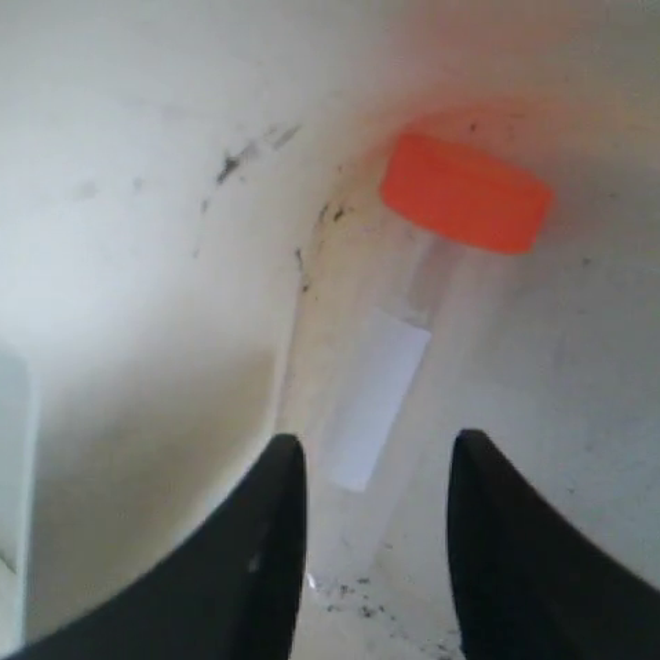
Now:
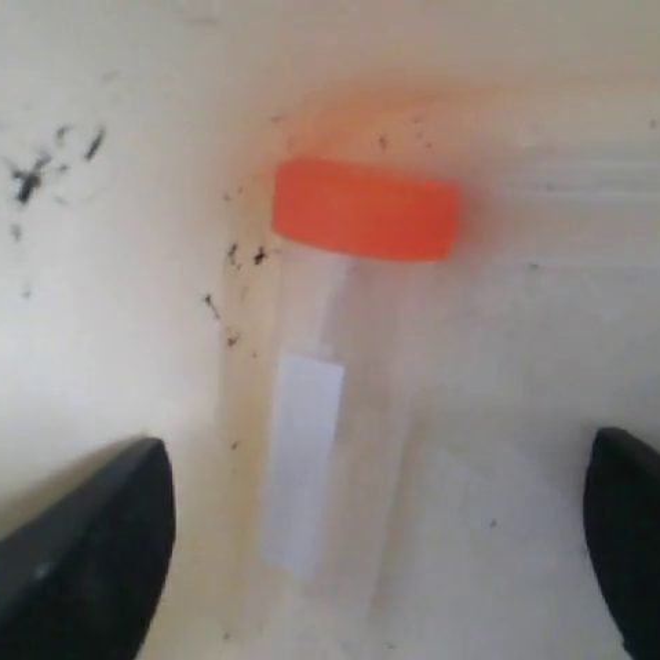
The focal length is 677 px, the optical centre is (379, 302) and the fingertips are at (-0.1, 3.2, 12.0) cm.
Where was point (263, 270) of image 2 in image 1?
[340, 227]
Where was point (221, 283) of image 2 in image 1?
[309, 239]
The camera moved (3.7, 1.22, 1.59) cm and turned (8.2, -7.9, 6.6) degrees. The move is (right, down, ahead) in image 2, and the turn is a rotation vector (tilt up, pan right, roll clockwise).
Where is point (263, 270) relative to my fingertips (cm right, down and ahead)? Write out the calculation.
In image 1: (340, 227)
Lens distortion: small
Corrected for the turn = (340, 227) rotated by (-8.2, 7.9, -6.6) degrees = (431, 324)
Parallax in x = 431 − 263 = 168 px
Pixels from centre = 431 − 379 = 52 px
Depth = (focal length × move right − pixels from centre × move ahead) ÷ parallax = (677 × 3.7 − 52 × 1.59) ÷ 168 = (2504.9 − 82.68) ÷ 168 = 2422.22 ÷ 168 = 14.4 cm
Right of the camera = (x − centre x) × depth ÷ focal length = (263 − 379) × 14.4 ÷ 677 = -2.5 cm
Down from the camera = (y − centre y) × depth ÷ focal length = (270 − 302) × 14.4 ÷ 677 = -0.7 cm
From the fingertips = (right, down, depth) − fingertips = (-2.5, -0.7, 14.4) − (-0.1, 3.2, 12.0) = (-2.4, -3.9, 2.4) cm
Would the fingertips close on that exact spot? no
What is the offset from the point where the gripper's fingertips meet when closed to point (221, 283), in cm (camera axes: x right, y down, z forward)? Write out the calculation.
In image 1: (309, 239)
Lens distortion: small
Corrected for the turn = (309, 239) rotated by (-8.2, 7.9, -6.6) degrees = (401, 339)
Parallax in x = 401 − 221 = 180 px
Pixels from centre = 401 − 379 = 22 px
Depth = (focal length × move right − pixels from centre × move ahead) ÷ parallax = (677 × 3.7 − 22 × 1.59) ÷ 180 = (2504.9 − 34.98) ÷ 180 = 2469.92 ÷ 180 = 13.7 cm
Right of the camera = (x − centre x) × depth ÷ focal length = (221 − 379) × 13.7 ÷ 677 = -3.2 cm
Down from the camera = (y − centre y) × depth ÷ focal length = (283 − 302) × 13.7 ÷ 677 = -0.4 cm
From the fingertips = (right, down, depth) − fingertips = (-3.2, -0.4, 13.7) − (-0.1, 3.2, 12.0) = (-3.1, -3.6, 1.7) cm
Would the fingertips close on that exact spot? no
